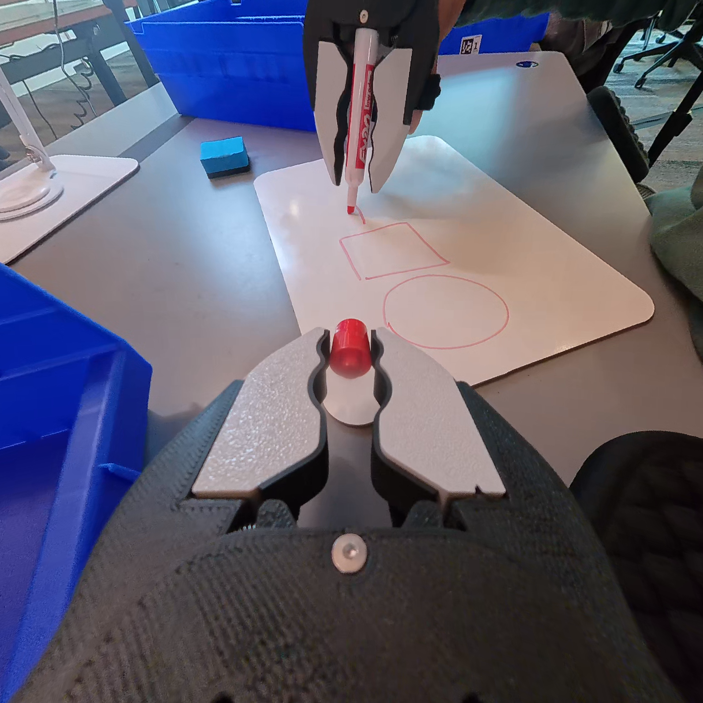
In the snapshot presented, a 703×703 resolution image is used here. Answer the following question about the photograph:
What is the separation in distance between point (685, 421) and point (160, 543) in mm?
233

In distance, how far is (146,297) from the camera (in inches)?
9.41

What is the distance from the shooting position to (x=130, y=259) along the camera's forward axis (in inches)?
10.59

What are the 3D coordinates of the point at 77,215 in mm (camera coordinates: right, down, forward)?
(-298, -148, 320)

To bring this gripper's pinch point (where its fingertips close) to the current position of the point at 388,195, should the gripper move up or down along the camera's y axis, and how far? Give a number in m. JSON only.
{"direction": "up", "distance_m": 0.148}

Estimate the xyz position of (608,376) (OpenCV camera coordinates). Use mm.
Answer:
(150, 14, 172)

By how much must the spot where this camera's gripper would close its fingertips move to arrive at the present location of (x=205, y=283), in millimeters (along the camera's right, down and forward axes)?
(-120, -47, 99)

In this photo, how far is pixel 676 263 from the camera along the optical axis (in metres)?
0.198

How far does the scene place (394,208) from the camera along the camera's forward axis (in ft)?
0.930

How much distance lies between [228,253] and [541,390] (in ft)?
0.861

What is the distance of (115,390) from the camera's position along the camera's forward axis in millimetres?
134

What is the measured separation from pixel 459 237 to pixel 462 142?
18.5 cm

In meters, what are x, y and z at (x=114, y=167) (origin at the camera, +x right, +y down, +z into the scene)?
(-0.299, -0.233, 0.373)

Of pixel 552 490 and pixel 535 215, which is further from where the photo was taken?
pixel 535 215

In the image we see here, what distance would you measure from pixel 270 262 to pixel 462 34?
2.356 feet

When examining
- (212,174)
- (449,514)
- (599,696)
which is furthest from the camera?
(212,174)

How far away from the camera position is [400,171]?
1.057ft

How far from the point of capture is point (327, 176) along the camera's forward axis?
0.326 metres

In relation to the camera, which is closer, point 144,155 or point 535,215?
point 535,215

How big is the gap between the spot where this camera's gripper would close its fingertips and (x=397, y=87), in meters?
0.197

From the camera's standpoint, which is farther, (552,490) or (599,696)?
(552,490)

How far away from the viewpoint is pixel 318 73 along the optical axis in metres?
0.227

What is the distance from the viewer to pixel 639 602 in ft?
0.344

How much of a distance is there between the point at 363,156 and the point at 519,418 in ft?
0.762

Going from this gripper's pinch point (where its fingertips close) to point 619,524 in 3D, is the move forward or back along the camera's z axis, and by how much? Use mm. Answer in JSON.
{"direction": "back", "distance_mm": 26}

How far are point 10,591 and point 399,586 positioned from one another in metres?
0.196

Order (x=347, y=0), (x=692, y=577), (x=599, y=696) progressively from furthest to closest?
1. (x=347, y=0)
2. (x=692, y=577)
3. (x=599, y=696)
